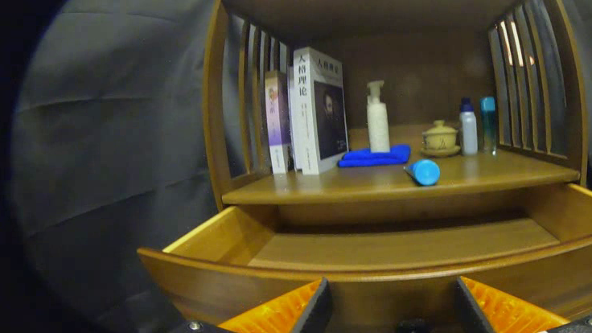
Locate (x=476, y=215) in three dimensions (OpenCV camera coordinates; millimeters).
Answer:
(324, 106, 393)

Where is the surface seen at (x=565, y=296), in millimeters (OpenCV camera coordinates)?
(186, 119, 92)

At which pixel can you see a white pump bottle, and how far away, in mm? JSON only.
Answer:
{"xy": [377, 119], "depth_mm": 529}

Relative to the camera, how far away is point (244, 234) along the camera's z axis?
409 mm

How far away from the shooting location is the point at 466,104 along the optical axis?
1.444 ft

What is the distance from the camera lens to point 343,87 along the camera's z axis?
0.592 m

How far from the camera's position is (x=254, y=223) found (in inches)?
17.33

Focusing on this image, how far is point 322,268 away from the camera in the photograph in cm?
34.5

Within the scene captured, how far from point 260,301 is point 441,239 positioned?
30.4cm

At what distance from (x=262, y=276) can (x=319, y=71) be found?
1.444 feet

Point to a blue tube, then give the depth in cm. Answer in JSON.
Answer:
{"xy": [424, 172], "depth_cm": 29.0}

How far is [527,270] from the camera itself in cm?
10.5

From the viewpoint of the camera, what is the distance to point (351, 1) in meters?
0.403

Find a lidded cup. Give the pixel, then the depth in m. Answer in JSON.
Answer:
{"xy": [440, 137], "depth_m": 0.464}

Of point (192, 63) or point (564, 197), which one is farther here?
point (192, 63)

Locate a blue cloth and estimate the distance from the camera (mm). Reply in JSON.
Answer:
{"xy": [374, 156], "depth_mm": 496}

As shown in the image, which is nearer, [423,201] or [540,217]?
[540,217]

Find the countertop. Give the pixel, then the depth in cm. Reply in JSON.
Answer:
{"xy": [496, 173], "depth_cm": 28.7}

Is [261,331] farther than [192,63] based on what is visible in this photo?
No

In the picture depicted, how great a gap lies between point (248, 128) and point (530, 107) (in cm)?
52.6

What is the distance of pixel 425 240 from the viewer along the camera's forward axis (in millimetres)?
357

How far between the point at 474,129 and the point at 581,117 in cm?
25.3
